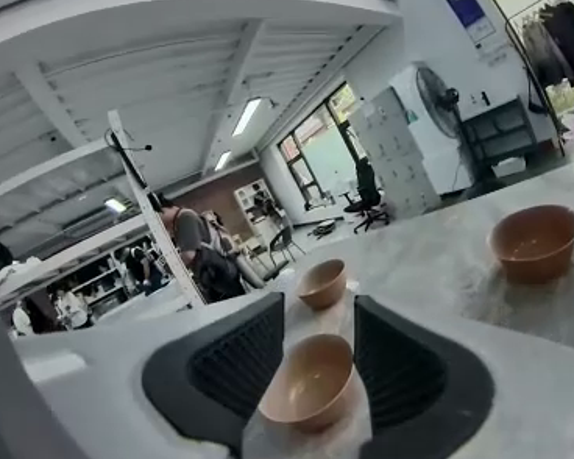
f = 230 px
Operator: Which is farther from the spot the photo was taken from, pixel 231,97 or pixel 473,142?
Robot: pixel 231,97
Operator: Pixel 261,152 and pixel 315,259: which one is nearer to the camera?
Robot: pixel 315,259
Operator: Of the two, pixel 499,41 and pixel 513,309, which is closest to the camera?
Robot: pixel 513,309
